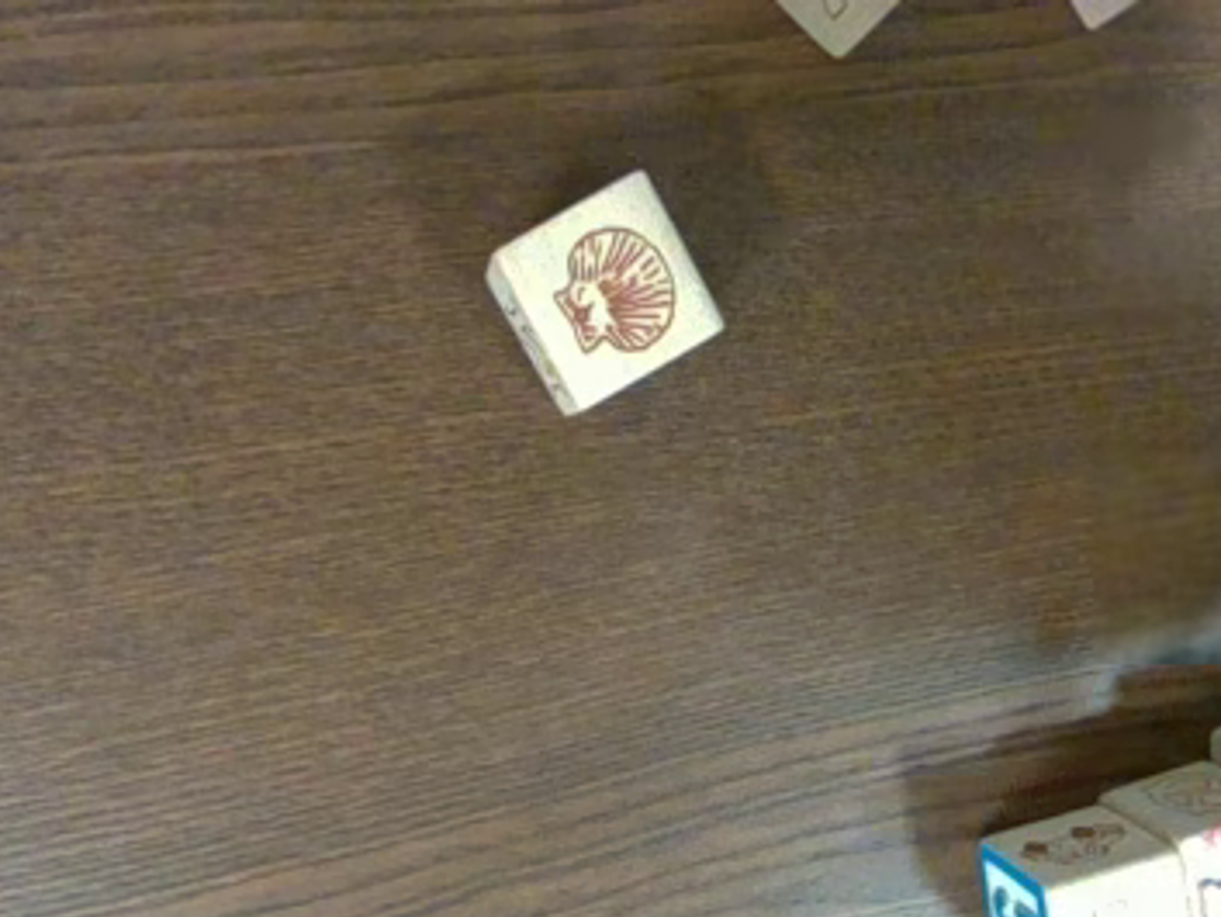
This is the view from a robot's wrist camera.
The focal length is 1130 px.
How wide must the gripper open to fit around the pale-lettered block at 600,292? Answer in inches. about 1.2 inches
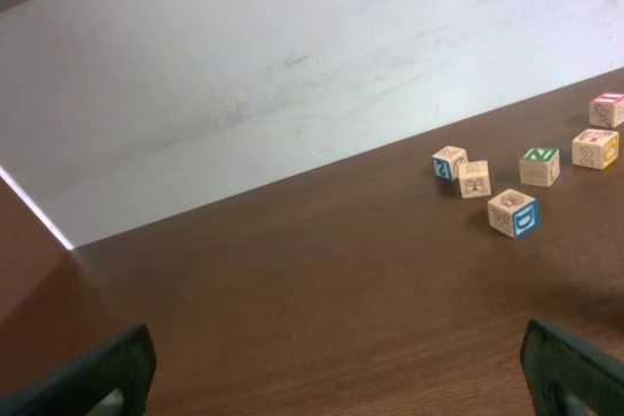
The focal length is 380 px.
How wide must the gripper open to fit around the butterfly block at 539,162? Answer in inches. about 1.6 inches
